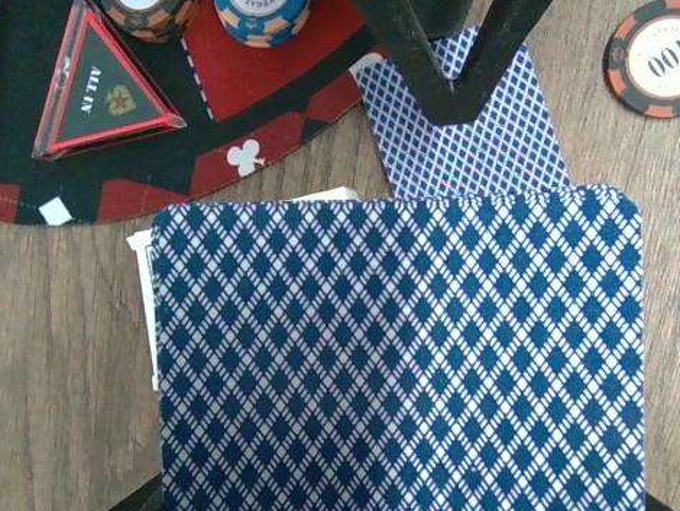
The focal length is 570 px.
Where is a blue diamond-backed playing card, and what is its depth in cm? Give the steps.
Pixel: (401, 379)
Edges: (162, 415), (642, 408)
Apparent size = sqrt((642 - 162)^2 + (415 - 408)^2) = 480 px
Actual size ≈ 6.1 cm
Depth = focal length * actual size / apparent size = 570 * 6.1 / 480 = 7.2 cm
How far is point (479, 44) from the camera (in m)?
0.151
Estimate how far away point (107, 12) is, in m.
0.221
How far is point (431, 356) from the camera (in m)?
0.071
